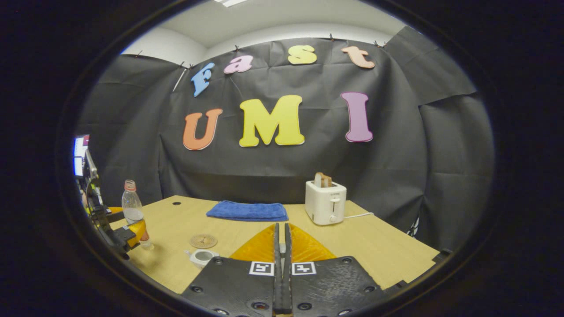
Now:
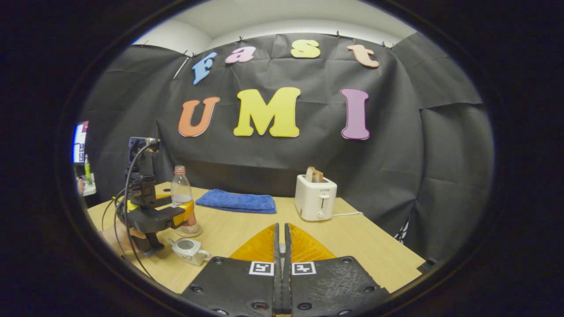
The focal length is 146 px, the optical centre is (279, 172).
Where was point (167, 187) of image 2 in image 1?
[176, 200]
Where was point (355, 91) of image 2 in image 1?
[355, 94]
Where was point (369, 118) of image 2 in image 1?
[371, 119]
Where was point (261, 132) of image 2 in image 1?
[266, 141]
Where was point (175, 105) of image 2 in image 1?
[177, 119]
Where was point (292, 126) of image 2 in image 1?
[297, 134]
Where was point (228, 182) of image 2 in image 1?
[237, 192]
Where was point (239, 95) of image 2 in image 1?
[241, 106]
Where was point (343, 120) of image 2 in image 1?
[345, 124]
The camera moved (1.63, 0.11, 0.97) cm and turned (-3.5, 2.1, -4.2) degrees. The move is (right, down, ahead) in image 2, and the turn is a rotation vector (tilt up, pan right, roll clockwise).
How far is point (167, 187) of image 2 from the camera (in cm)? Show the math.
In image 1: (176, 200)
Lens distortion: too large to triangulate
Estimated depth ≈ 79.6 cm
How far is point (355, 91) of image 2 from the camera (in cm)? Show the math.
In image 1: (355, 94)
Lens distortion: too large to triangulate
Estimated depth ≈ 55.8 cm
